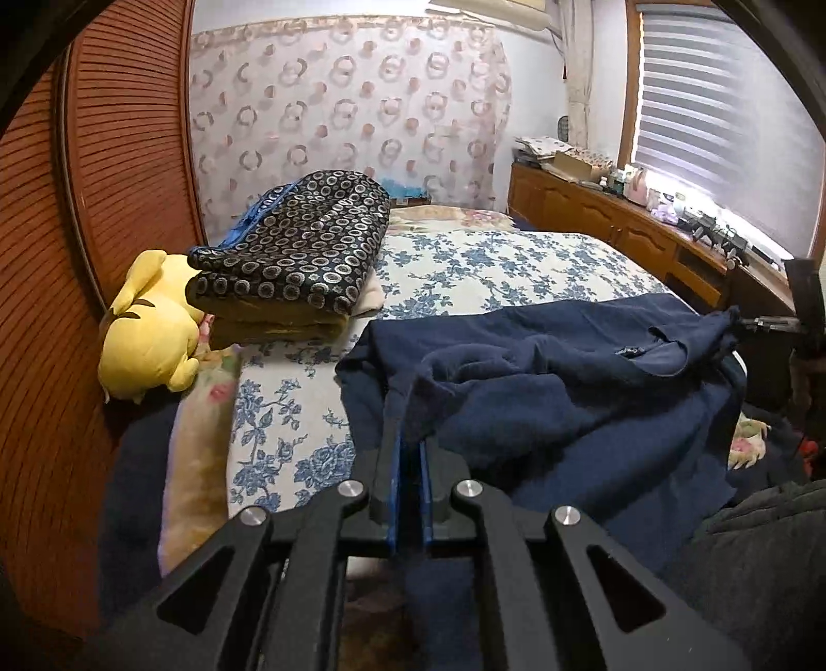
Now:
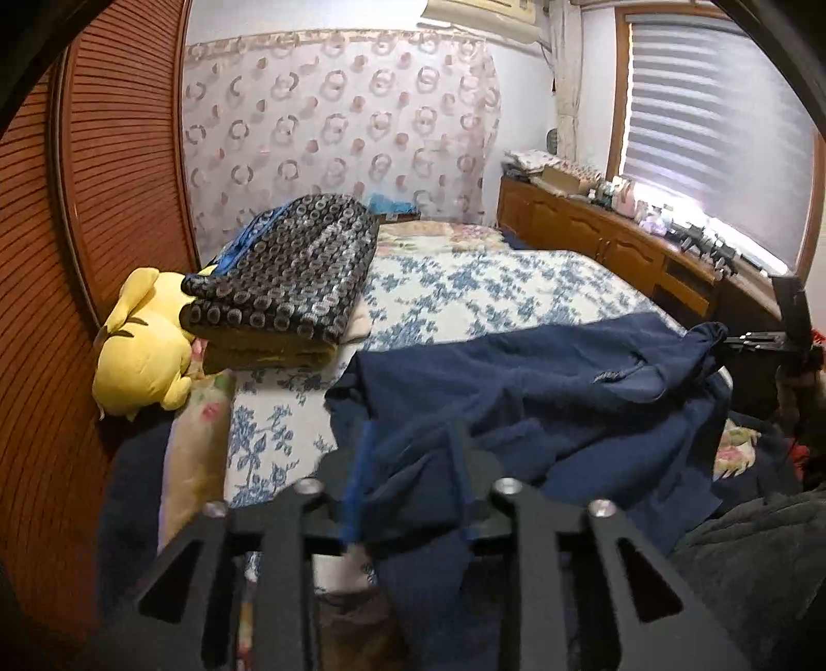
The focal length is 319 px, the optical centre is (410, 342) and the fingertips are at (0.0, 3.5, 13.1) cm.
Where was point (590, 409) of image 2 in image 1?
[611, 381]
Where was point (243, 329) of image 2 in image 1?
[251, 299]
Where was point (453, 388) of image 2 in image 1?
[468, 360]
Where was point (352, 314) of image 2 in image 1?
[364, 286]
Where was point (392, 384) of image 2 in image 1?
[406, 355]
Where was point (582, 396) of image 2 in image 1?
[603, 368]
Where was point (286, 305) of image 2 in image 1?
[296, 274]
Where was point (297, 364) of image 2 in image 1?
[306, 336]
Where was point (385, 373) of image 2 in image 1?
[399, 344]
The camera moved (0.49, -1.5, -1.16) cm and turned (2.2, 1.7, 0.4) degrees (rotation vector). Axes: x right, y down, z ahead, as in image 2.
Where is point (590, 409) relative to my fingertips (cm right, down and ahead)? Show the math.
Match in image 1: (611, 381)
Lens distortion: too large to triangulate
Estimated depth ≈ 24.2 cm
Right of the camera ≈ 15.7 cm
Down from the camera ≈ 5.8 cm
Offset = (right, down, depth) - fingertips = (15.7, 5.8, 24.2) - (0.0, 3.5, 13.1) = (15.7, 2.3, 11.1) cm
Between the fingers? no
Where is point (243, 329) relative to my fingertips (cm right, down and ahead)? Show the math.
Match in image 1: (251, 299)
Lens distortion: too large to triangulate
Estimated depth ≈ 27.0 cm
Right of the camera ≈ -15.8 cm
Down from the camera ≈ -1.3 cm
Offset = (right, down, depth) - fingertips = (-15.8, -1.3, 27.0) - (0.0, 3.5, 13.1) = (-15.8, -4.8, 13.9) cm
Between the fingers? no
